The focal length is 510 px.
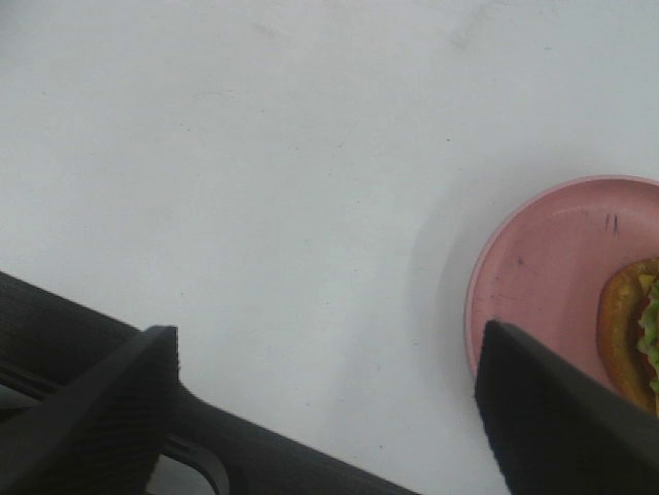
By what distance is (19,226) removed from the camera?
333mm

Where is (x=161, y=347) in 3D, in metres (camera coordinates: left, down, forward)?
(0.034, 0.024, 0.105)

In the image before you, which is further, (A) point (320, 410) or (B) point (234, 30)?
(B) point (234, 30)

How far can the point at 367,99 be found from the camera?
0.371 m

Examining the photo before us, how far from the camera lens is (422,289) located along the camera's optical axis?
34.5 cm

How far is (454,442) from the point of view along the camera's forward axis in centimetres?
32.4

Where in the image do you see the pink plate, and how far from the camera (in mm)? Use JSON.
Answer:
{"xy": [535, 268], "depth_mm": 349}

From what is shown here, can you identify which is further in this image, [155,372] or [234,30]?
[234,30]

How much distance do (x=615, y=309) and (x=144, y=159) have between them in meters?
0.322

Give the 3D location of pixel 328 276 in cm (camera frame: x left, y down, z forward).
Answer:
(0.1, 3.3, 34.2)

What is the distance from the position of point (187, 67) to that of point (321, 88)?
0.314ft

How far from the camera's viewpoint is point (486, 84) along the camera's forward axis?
381 millimetres

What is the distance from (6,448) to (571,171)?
379mm

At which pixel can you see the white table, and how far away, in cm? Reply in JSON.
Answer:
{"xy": [257, 155], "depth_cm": 35.6}

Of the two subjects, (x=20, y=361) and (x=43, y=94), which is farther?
(x=43, y=94)

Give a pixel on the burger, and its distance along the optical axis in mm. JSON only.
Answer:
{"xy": [629, 331], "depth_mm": 316}

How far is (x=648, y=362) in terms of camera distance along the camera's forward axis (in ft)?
0.963

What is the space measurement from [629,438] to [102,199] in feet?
1.095

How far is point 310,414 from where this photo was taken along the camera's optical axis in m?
0.321

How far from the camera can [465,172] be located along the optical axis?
0.365 meters
